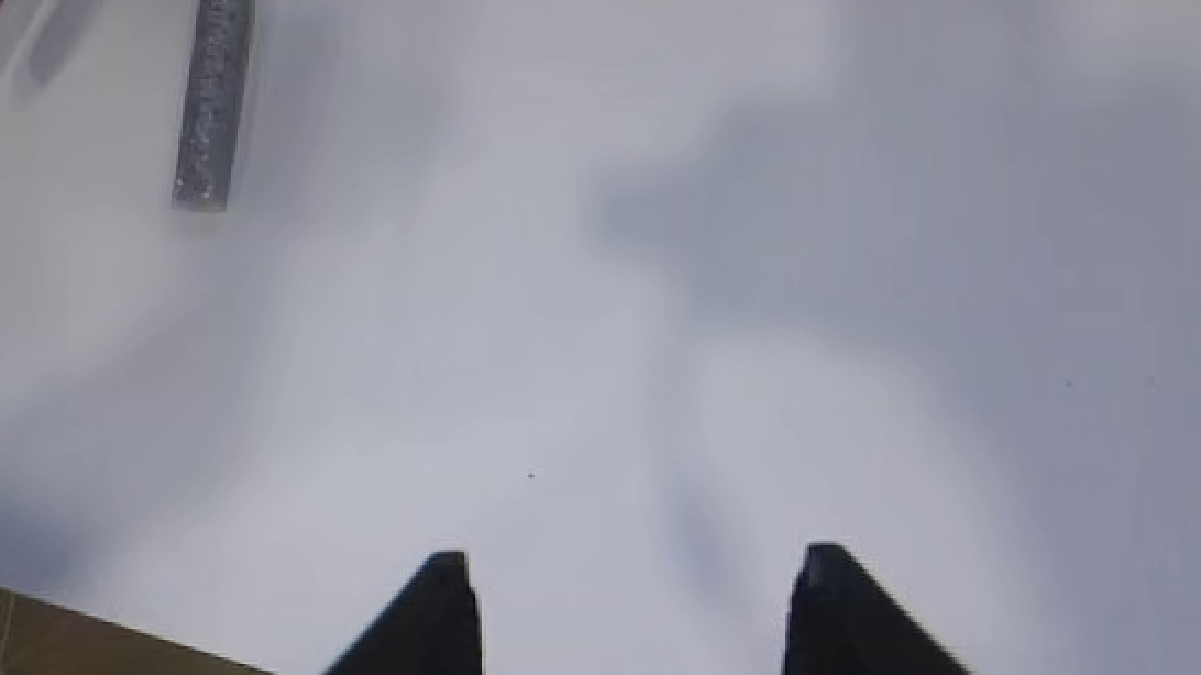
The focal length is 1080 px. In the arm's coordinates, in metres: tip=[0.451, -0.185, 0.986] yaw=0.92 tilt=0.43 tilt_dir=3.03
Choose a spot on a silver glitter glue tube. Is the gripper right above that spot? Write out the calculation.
Silver glitter glue tube: at (221, 31)
Going straight down, the gripper lands at: (772, 396)
Gap right in the picture ≈ -0.178 m
Gap up in the picture ≈ 0.116 m
Picture right, in the arm's axes = (cos(yaw), sin(yaw)) = (cos(0.92), sin(0.92)) = (0.606, 0.796)
Picture up, in the arm's axes = (-sin(yaw), cos(yaw)) = (-0.796, 0.606)
Move = gap right × picture right + gap up × picture up = -0.178 × (0.606, 0.796) + 0.116 × (-0.796, 0.606) = (-0.200, -0.071) m
Target = tip + move = (0.451, -0.185) + (-0.200, -0.071) = (0.251, -0.256) m
Distance to move = √((-0.200)² + (-0.071)²) = 0.212 m
Lined up (within 0.02 m)? 0.212 ≥ 0.02, so no
